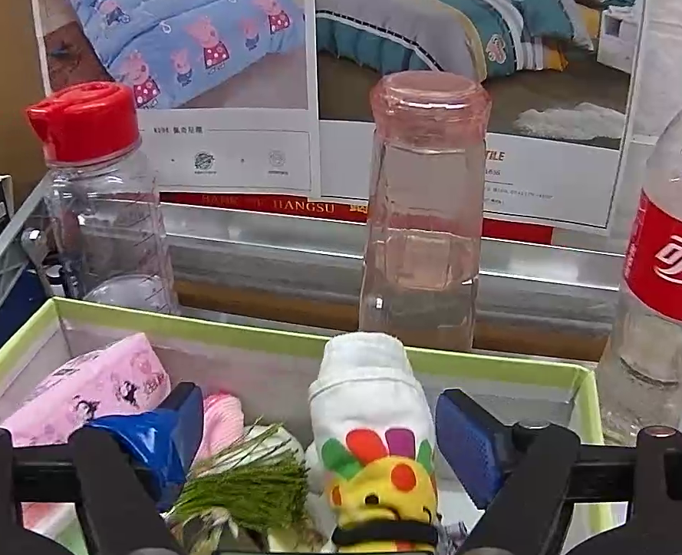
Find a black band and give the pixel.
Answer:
(383, 535)

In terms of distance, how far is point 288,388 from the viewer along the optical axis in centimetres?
27.2

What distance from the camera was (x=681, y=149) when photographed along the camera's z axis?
0.663 ft

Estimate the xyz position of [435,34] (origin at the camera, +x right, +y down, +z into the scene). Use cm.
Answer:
(5.6, -14.1, 31.1)

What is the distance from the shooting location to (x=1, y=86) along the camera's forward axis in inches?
15.46

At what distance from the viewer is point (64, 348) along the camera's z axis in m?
0.292

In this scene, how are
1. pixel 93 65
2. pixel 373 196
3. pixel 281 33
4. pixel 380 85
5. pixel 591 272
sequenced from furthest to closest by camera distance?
pixel 93 65, pixel 281 33, pixel 591 272, pixel 373 196, pixel 380 85

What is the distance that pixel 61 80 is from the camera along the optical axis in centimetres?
36.0

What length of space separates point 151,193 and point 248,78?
0.101 m

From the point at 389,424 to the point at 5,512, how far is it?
0.150m

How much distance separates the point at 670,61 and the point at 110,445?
355 millimetres

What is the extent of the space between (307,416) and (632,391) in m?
0.166

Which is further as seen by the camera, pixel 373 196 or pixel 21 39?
pixel 21 39

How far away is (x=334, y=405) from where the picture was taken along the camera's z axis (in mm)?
203

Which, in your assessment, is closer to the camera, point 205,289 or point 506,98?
point 506,98

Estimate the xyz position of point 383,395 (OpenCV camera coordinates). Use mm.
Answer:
(15, 42, 202)

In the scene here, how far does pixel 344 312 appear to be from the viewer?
344 mm

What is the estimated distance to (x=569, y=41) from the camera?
0.297 metres
